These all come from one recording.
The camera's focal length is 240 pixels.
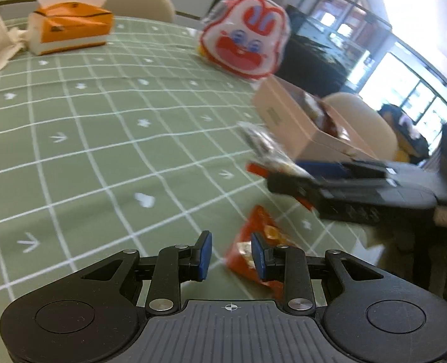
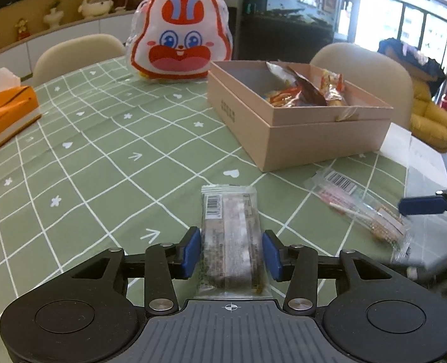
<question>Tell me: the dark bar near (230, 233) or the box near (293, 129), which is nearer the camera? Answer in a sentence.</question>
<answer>The dark bar sits closer.</answer>
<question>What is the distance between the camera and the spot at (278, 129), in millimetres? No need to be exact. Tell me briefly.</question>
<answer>Roughly 216 mm from the viewpoint.</answer>
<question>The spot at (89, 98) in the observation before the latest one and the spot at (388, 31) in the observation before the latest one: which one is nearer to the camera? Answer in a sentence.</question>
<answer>The spot at (89, 98) in the observation before the latest one is nearer the lens.</answer>
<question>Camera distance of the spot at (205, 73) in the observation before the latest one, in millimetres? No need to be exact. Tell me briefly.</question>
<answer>Close to 476 mm.</answer>
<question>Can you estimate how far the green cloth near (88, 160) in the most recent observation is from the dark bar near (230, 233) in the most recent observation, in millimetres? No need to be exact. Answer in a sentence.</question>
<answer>That's roughly 210 mm.</answer>
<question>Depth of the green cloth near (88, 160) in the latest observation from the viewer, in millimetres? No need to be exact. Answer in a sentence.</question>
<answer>I'd say 252 mm.</answer>
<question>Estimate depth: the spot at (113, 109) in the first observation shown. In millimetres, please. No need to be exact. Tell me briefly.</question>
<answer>Maybe 260 mm.</answer>
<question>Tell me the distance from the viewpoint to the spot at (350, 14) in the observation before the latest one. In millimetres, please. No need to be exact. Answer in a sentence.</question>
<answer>It's about 1905 mm away.</answer>
